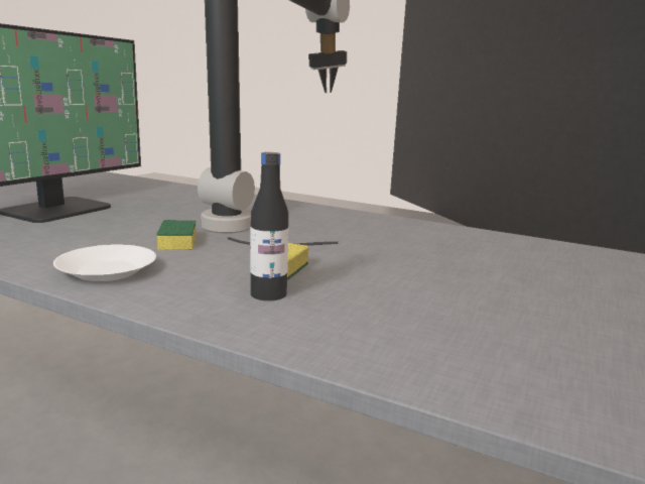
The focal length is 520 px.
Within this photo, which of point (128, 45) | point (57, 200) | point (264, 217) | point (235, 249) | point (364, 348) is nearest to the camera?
point (364, 348)

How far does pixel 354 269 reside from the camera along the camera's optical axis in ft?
3.28

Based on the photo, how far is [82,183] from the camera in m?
1.69

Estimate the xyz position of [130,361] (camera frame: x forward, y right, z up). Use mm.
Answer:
(2275, -834, -519)

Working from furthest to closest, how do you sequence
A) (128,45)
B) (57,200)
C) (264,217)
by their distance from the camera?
(128,45), (57,200), (264,217)

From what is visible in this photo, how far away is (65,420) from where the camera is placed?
73.36 inches

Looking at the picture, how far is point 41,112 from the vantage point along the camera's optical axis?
4.099 feet

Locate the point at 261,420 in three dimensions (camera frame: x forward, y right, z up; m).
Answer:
(1.913, -0.223, -0.654)

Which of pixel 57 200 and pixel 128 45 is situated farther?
pixel 128 45

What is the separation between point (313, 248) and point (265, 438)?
987mm

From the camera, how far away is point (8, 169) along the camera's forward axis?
120.2cm

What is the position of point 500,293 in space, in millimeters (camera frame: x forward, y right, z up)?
(911, 309, -90)

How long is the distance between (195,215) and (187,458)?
0.86 m

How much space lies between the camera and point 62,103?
129.4cm

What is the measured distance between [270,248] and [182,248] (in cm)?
32.6

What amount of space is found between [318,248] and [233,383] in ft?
4.01

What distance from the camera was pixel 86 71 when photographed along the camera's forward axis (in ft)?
4.38

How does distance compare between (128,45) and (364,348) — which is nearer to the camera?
(364,348)

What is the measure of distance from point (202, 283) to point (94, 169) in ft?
2.32

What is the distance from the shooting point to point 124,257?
98.2 centimetres

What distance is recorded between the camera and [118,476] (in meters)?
1.62

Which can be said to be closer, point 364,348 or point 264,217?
point 364,348

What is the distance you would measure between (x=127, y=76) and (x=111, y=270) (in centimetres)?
75.2
